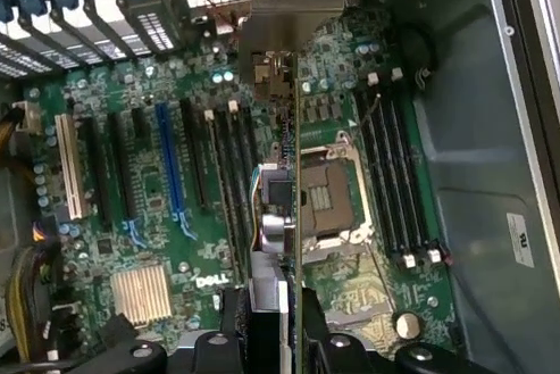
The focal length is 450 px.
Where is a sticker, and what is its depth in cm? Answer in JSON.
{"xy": [518, 227], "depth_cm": 25.7}
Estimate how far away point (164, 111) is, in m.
0.370
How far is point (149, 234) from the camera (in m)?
0.370
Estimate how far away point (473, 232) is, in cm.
31.4
